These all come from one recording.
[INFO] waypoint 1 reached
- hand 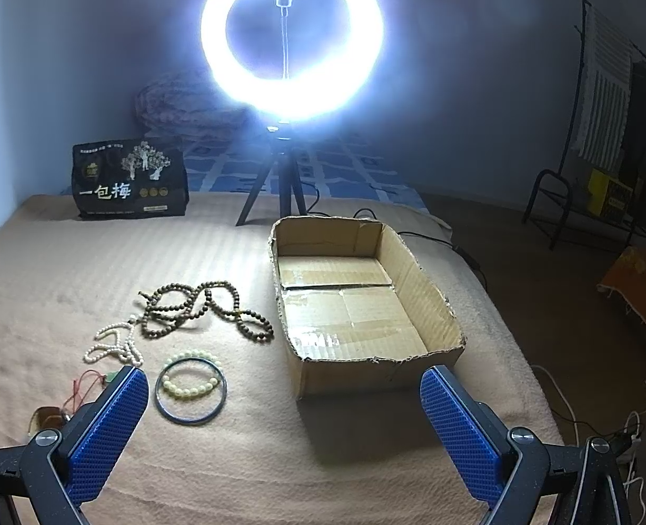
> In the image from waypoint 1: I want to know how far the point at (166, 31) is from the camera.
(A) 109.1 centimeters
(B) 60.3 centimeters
A
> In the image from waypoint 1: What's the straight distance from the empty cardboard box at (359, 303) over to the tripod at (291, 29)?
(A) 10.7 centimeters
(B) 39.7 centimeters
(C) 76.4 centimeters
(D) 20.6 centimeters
B
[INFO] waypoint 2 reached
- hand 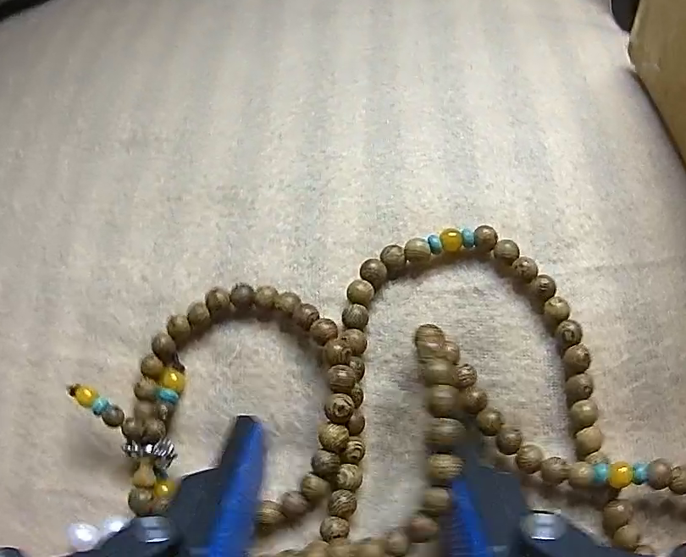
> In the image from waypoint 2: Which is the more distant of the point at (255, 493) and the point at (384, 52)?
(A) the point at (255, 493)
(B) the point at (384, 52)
B
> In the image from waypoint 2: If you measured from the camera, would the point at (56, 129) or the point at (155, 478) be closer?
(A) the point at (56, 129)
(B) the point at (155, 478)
B
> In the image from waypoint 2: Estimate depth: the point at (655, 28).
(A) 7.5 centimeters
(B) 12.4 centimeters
B
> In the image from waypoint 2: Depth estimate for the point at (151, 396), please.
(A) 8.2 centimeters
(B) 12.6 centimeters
B
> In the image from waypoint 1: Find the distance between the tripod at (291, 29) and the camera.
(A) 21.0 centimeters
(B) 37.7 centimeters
B
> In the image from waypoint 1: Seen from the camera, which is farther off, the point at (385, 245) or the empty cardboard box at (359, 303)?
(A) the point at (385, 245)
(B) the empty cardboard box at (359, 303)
A
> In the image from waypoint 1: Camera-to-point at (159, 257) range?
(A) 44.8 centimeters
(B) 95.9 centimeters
A
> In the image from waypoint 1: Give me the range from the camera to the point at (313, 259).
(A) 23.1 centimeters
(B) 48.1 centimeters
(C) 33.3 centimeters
B
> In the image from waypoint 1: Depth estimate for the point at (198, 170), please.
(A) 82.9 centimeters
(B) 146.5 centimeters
A
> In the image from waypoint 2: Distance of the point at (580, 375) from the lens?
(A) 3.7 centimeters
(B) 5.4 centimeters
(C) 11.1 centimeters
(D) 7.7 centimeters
C
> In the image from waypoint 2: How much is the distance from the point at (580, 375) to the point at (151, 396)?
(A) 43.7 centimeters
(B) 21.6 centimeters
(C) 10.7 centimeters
C
